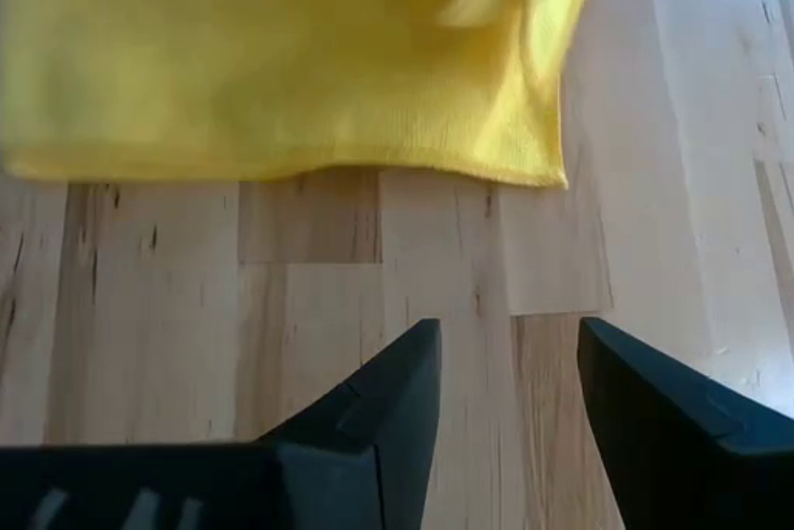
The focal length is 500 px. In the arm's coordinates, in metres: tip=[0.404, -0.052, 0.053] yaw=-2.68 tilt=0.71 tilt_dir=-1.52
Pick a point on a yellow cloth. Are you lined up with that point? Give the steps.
Yellow cloth: at (183, 74)
Spot straight below the gripper: (437, 357)
Gap right in the image ≈ -0.086 m
Gap up in the image ≈ 0.083 m
Image right, in the arm's axes = (cos(yaw), sin(yaw)) = (cos(-2.68), sin(-2.68)) = (-0.895, -0.445)
Image up, in the arm's axes = (-sin(yaw), cos(yaw)) = (0.445, -0.895)
Move = gap right × image right + gap up × image up = -0.086 × (-0.895, -0.445) + 0.083 × (0.445, -0.895) = (0.114, -0.036) m
Target = tip + move = (0.404, -0.052) + (0.114, -0.036) = (0.518, -0.088) m
Distance to move = √(0.114² + (-0.036)²) = 0.120 m
Lined up (within 0.02 m)? 0.120 ≥ 0.02, so no
